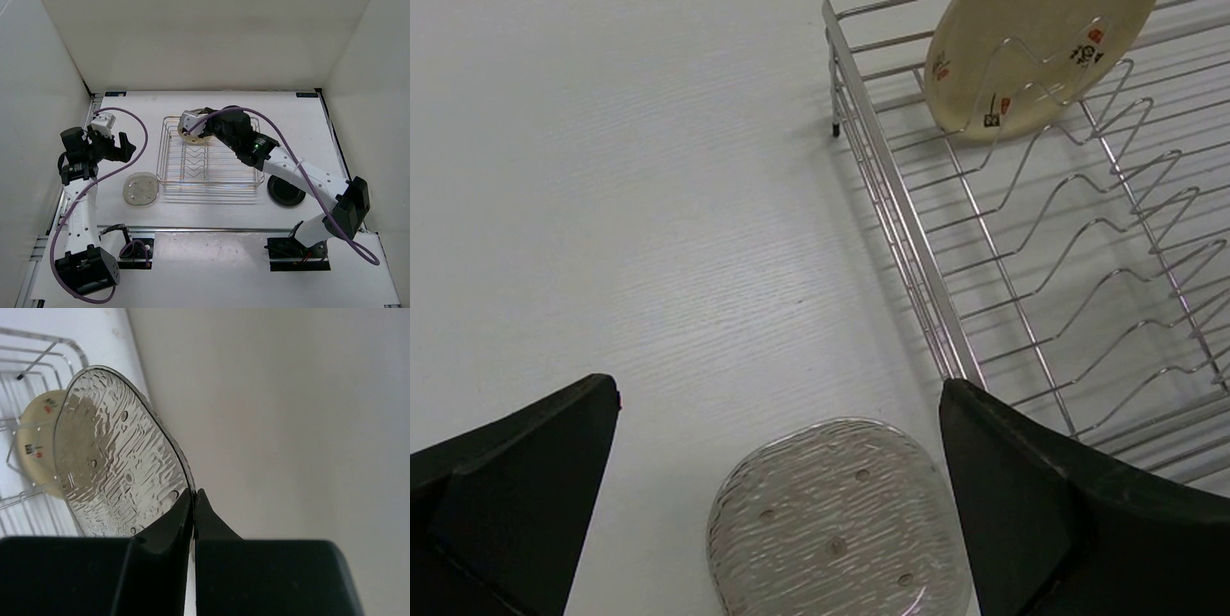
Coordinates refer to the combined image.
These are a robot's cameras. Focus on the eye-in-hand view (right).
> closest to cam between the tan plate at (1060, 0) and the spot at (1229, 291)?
The tan plate at (1060, 0) is the nearer one.
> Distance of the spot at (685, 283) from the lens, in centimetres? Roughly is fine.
Around 38 centimetres.
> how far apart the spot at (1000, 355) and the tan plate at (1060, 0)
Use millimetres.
approx 217 millimetres
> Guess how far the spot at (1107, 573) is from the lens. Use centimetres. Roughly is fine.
It's roughly 7 centimetres from the lens.
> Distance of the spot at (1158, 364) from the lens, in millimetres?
That's 401 millimetres.
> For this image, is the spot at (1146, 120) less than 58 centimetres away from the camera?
yes
